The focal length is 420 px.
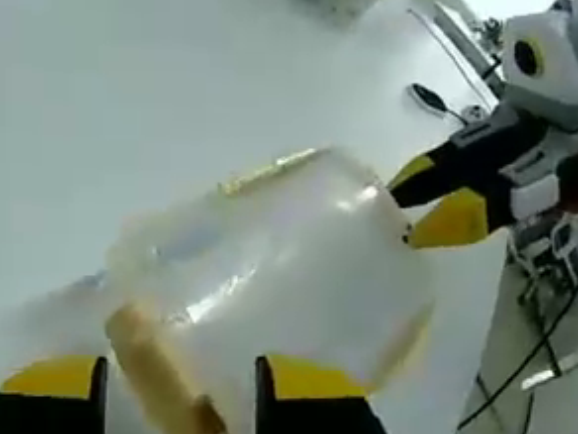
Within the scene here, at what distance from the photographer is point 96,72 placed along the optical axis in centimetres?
25.0

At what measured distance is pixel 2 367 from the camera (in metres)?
0.14

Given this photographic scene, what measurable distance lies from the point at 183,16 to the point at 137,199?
223mm

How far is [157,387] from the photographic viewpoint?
0.12 meters

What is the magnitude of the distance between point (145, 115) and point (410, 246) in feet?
0.61

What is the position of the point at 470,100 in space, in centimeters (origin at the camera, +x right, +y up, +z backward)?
(52.4, 30.0, -107.1)

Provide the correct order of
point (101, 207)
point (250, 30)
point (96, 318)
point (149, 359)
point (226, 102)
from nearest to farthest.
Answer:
1. point (149, 359)
2. point (96, 318)
3. point (101, 207)
4. point (226, 102)
5. point (250, 30)

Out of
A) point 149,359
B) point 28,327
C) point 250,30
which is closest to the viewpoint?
point 149,359

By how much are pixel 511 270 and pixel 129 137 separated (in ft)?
12.38

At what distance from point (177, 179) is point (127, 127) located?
0.151ft

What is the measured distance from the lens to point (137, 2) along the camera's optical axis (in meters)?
0.32

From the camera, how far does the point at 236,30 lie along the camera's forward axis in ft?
1.33

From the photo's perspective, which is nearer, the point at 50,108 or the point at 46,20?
the point at 50,108

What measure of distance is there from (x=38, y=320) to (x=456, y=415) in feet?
1.12

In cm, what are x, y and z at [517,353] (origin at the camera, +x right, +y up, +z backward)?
(175.3, -103.2, -268.1)

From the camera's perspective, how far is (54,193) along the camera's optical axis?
191 millimetres

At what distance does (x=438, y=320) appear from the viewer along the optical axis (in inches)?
14.80

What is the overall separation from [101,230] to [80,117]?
0.08 m

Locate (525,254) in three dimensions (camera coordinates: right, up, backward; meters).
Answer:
(2.243, -0.407, -3.474)

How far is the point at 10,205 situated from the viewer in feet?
0.56

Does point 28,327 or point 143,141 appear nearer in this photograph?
point 28,327

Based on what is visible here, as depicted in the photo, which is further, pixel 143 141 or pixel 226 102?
pixel 226 102

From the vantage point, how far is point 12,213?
0.559 ft
